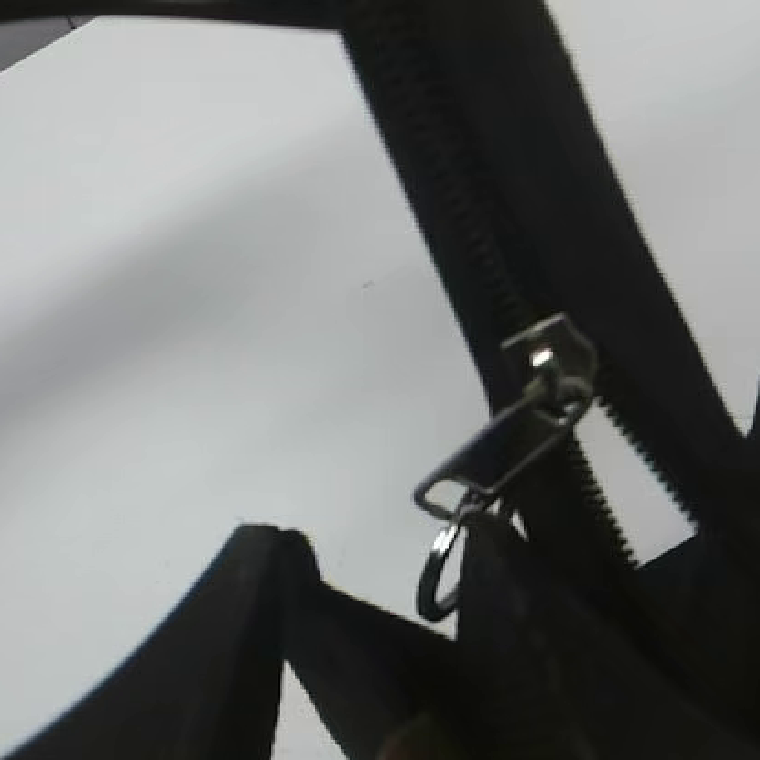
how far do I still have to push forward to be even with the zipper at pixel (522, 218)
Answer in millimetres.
5 millimetres
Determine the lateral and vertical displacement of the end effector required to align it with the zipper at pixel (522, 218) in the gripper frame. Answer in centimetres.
Right 1.8 centimetres; up 5.0 centimetres
